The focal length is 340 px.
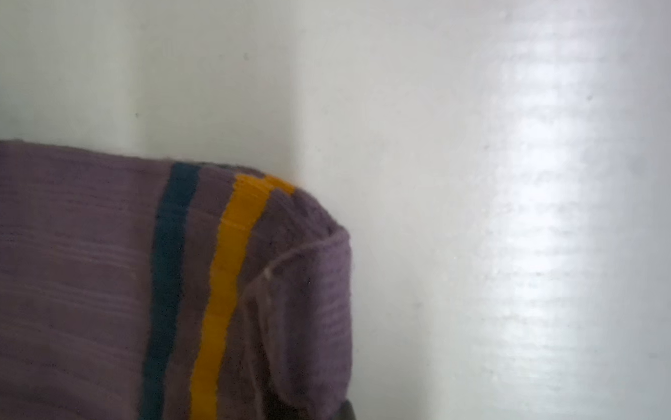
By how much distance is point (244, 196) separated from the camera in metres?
0.091

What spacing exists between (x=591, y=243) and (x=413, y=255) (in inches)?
1.71

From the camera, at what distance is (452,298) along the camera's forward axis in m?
0.093

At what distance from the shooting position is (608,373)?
0.289 ft

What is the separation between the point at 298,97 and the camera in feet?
0.315

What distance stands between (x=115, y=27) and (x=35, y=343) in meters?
0.098

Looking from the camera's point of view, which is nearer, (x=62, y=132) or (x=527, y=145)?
(x=527, y=145)

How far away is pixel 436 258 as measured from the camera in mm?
93

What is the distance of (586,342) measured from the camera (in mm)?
89

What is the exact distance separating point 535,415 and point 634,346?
30 mm

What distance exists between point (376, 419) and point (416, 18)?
10.6 centimetres

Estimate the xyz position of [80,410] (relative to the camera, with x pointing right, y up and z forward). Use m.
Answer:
(-0.083, -0.061, 0.102)

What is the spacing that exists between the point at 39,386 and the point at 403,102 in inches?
5.58

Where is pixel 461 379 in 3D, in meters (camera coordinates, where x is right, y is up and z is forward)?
(0.036, -0.045, 0.095)

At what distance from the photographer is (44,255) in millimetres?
100

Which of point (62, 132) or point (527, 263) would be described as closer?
point (527, 263)

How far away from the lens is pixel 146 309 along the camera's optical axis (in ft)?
0.318

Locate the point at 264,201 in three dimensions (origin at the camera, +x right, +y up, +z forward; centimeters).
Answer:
(-1.9, 0.2, 9.0)

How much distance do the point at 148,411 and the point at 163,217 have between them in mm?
57

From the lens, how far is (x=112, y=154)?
0.098m
